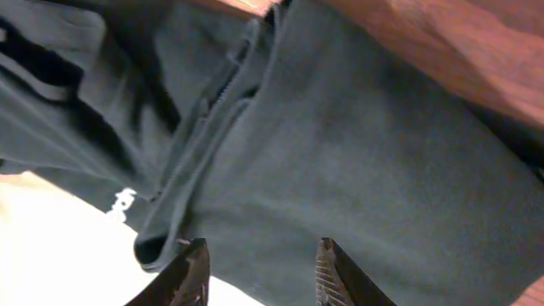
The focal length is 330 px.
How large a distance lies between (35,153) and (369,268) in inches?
8.39

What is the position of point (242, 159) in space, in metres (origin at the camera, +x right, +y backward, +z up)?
(-0.016, -0.176, -0.003)

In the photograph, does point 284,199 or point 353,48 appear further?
point 284,199

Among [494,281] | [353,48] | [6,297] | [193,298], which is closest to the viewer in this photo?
[193,298]

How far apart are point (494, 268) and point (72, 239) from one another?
28.7 cm

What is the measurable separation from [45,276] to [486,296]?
32.7 cm

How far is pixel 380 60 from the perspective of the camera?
6.23 inches

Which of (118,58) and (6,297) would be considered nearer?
(118,58)

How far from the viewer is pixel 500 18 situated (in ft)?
0.50

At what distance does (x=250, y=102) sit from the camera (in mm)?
162

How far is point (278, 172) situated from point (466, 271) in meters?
0.11

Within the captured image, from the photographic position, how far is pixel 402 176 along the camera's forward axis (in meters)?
0.16

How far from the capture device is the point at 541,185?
160 mm

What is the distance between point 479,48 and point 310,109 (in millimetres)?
87

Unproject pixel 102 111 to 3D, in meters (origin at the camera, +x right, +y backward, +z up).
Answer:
(-0.098, -0.185, 0.024)

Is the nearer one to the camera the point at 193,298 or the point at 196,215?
the point at 193,298

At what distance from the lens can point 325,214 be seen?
18.1 centimetres

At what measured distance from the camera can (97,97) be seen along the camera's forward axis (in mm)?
181

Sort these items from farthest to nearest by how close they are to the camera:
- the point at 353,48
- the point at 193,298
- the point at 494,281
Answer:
the point at 494,281 → the point at 353,48 → the point at 193,298

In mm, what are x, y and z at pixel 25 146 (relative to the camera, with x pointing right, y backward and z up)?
(-152, -195, 4)

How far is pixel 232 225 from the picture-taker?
0.20 meters

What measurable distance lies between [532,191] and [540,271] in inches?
1.79

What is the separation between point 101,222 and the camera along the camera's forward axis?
242 millimetres
